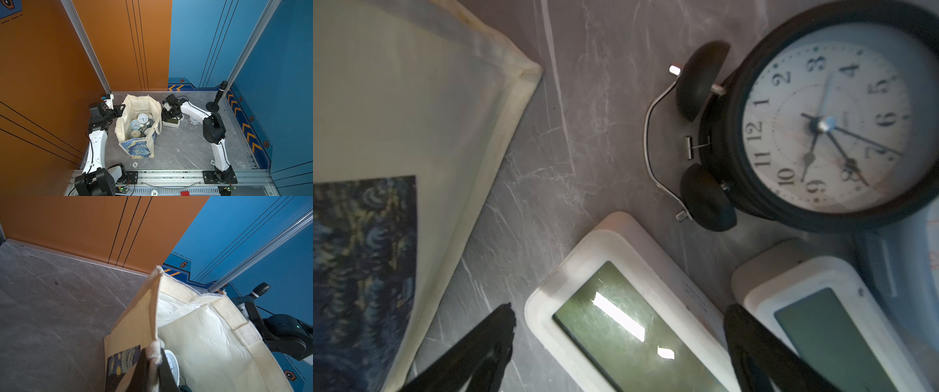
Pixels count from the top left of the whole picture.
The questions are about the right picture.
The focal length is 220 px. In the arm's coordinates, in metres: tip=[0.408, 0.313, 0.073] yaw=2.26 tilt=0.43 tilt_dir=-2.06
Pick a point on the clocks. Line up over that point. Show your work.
Clocks: at (617, 306)
Going straight down, the gripper lands at: (625, 304)
Offset right in the picture ~ -0.004 m
Offset up in the picture ~ -0.002 m
Picture right, in the arm's axes = (cos(yaw), sin(yaw)) = (cos(2.26), sin(2.26)) = (-0.636, 0.772)
Picture up, in the arm's axes = (-sin(yaw), cos(yaw)) = (-0.772, -0.636)
Move = offset right * picture right + offset up * picture up = -0.004 * (-0.636, 0.772) + (-0.002) * (-0.772, -0.636) = (0.004, -0.002) m
Goal = tip + move = (0.408, 0.313) + (0.004, -0.002) = (0.412, 0.311) m
Length of the move = sqrt(0.004**2 + (-0.002)**2) = 0.004 m
Lined up before the move (within 0.02 m)? 0.004 < 0.02, so yes
